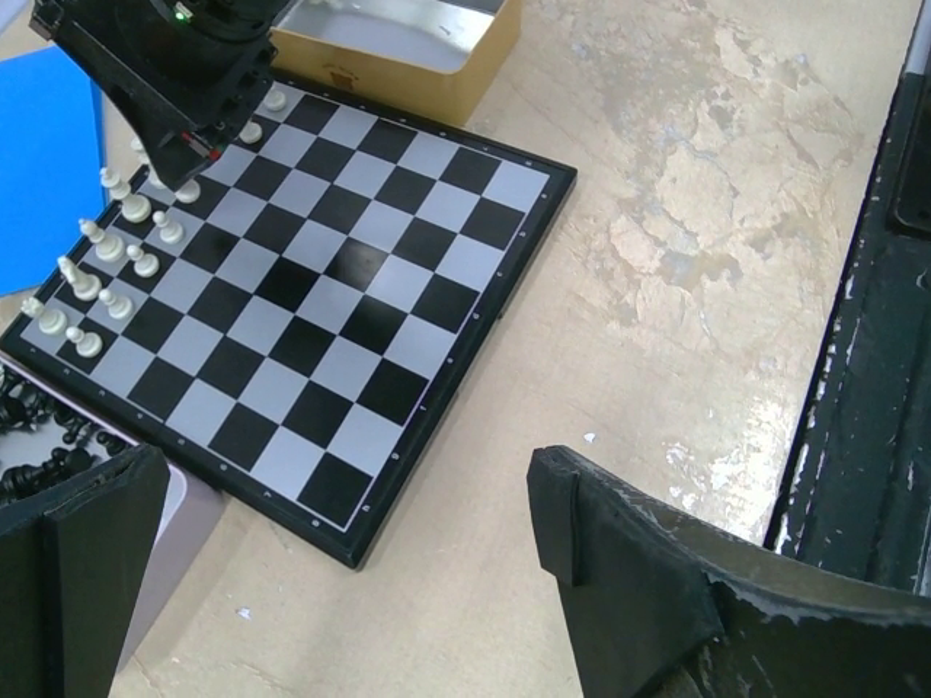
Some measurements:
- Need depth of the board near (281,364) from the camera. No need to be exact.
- The camera is 0.37 m from the board near (281,364).
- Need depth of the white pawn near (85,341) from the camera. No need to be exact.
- The camera is 0.39 m from the white pawn near (85,341).
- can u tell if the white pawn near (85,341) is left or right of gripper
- Left.
